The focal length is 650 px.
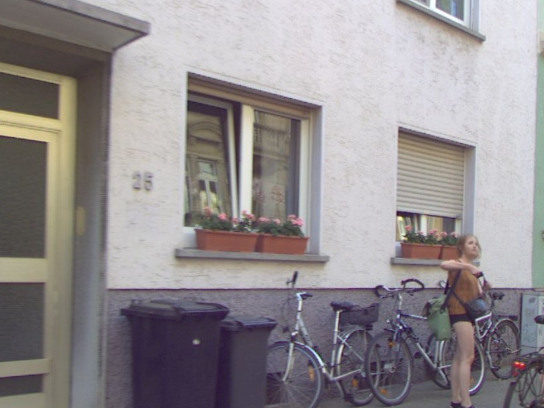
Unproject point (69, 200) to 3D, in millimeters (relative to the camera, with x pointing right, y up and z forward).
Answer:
(-1533, 26, 4944)

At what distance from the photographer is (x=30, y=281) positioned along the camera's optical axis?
185 inches

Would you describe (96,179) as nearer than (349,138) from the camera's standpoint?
Yes

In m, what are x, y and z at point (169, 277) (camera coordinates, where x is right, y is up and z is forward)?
(-0.82, -0.57, 5.20)

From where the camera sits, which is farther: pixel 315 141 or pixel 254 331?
pixel 315 141

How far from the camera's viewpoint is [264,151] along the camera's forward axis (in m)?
6.71

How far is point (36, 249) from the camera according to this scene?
4779 millimetres

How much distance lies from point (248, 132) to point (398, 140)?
2045 millimetres

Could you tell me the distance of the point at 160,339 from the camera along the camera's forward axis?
4.51 meters

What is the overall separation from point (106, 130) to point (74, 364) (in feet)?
5.57

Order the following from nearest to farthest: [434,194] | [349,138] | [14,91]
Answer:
[14,91]
[349,138]
[434,194]

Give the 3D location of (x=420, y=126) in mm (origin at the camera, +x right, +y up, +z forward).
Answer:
(1668, 830, 7564)

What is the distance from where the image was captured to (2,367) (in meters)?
4.45

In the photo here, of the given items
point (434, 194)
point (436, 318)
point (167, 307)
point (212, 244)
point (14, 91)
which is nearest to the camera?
point (167, 307)

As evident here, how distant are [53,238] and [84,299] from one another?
1.60 feet

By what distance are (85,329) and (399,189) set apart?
13.4 ft

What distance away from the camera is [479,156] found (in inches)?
331

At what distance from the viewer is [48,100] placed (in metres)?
4.88

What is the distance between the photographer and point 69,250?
490cm

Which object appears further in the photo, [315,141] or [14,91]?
[315,141]

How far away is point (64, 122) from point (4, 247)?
101 cm

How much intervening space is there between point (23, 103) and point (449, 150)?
5267 millimetres

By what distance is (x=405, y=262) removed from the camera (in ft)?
23.8
